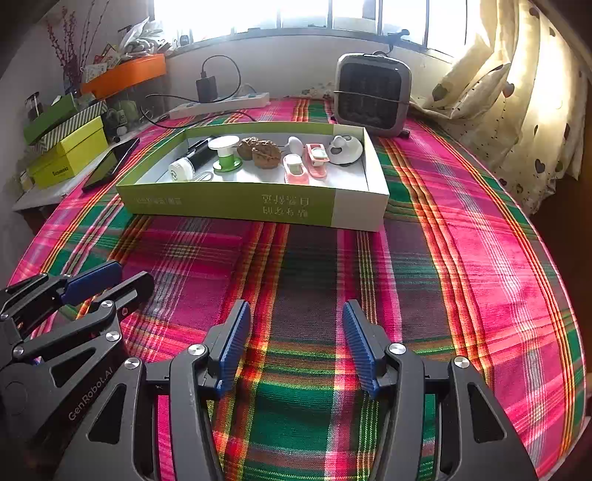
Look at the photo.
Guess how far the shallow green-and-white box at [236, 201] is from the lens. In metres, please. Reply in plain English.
The estimated depth of the shallow green-and-white box at [236, 201] from the camera is 0.162 m.
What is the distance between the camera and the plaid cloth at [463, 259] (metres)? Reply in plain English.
The range from the camera to the plaid cloth at [463, 259] is 0.148 m.
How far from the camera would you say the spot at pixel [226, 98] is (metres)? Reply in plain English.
Relative to the camera, the spot at pixel [226, 98] sits at a depth of 0.436 m.
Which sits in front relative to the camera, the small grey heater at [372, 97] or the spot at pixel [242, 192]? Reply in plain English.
Between the small grey heater at [372, 97] and the spot at pixel [242, 192], the lens is nearest to the spot at pixel [242, 192].
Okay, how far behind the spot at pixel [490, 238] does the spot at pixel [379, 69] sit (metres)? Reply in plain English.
The distance from the camera to the spot at pixel [379, 69] exceeds that to the spot at pixel [490, 238] by 0.068 m.
